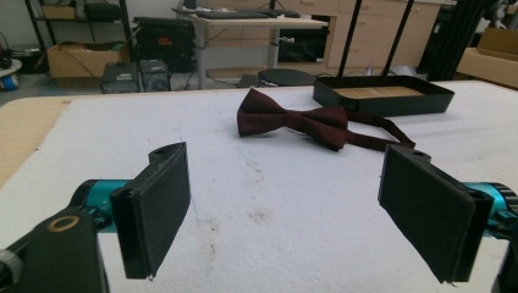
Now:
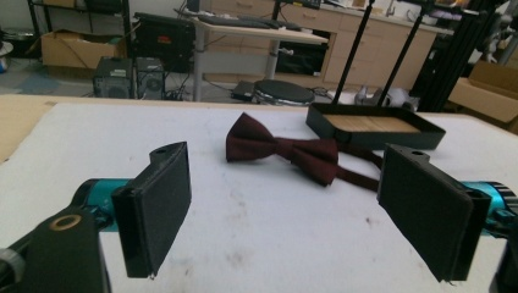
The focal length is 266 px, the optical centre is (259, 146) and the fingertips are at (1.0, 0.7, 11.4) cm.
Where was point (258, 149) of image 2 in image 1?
[268, 121]
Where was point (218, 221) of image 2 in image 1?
[237, 186]
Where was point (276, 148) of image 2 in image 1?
[286, 118]
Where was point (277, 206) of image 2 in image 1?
[292, 171]
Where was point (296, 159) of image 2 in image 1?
[306, 128]
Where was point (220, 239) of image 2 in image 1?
[241, 201]
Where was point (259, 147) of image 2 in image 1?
[269, 119]
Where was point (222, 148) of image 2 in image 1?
[234, 124]
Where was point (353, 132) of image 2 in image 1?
[360, 99]
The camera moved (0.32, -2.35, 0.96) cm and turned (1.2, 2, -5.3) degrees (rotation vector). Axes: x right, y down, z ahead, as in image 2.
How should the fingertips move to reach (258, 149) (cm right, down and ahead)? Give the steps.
Same point in image 1: (268, 121)
Lens distortion: small
Without the rotation = (268, 121) rotated by (-1.2, -2, 5.3) degrees = (261, 127)
Shift in y = 127 - 149 = -22 px
Pixels from centre = 127 - 146 = -19 px
Depth = (focal length * move down - pixels from centre * move ahead) / shift = (266 * (-2.35) - (-19) * 0.96) / (-22) = (-625.1 - (-18.24)) / (-22) = -606.86 / (-22) = 27.6 cm
Right of the camera = (x - centre x) * depth / focal length = (258 - 259) * 27.6 / 266 = -0.1 cm
Down from the camera = (y - centre y) * depth / focal length = (149 - 146) * 27.6 / 266 = 0.3 cm
Offset = (right, down, depth) - fingertips = (-0.1, 0.3, 27.6) - (1.0, 0.7, 11.4) = (-1.1, -0.4, 16.2) cm
Would the fingertips close on that exact spot? no
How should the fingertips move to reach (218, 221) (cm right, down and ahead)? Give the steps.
Same point in image 1: (237, 186)
Lens distortion: small
Without the rotation = (237, 186) rotated by (-1.2, -2, 5.3) degrees = (224, 189)
Shift in y = 189 - 221 = -32 px
Pixels from centre = 189 - 146 = 43 px
Depth = (focal length * move down - pixels from centre * move ahead) / shift = (266 * (-2.35) - 43 * 0.96) / (-32) = (-625.1 - 41.28) / (-32) = -666.38 / (-32) = 20.8 cm
Right of the camera = (x - centre x) * depth / focal length = (218 - 259) * 20.8 / 266 = -3.2 cm
Down from the camera = (y - centre y) * depth / focal length = (221 - 146) * 20.8 / 266 = 5.9 cm
Offset = (right, down, depth) - fingertips = (-3.2, 5.9, 20.8) - (1.0, 0.7, 11.4) = (-4.2, 5.2, 9.4) cm
Would the fingertips close on that exact spot? no
